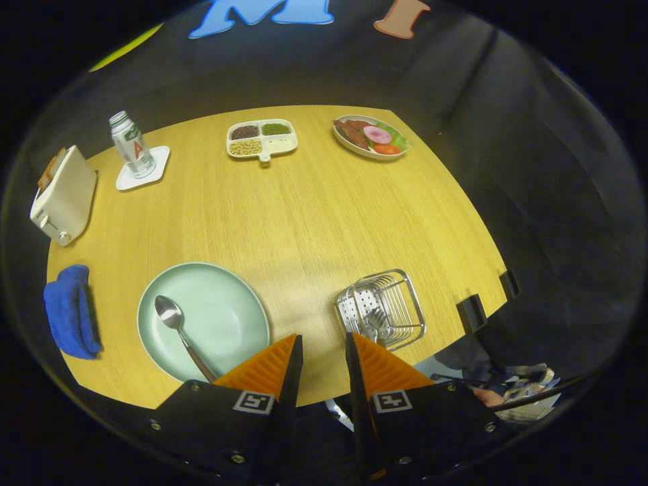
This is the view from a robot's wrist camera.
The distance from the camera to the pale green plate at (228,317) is 265 mm.
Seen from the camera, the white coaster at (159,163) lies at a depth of 358 mm.
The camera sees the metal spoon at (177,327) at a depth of 230 mm.
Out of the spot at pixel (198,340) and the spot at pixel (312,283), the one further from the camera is the spot at pixel (312,283).
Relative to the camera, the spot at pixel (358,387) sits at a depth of 78 mm.
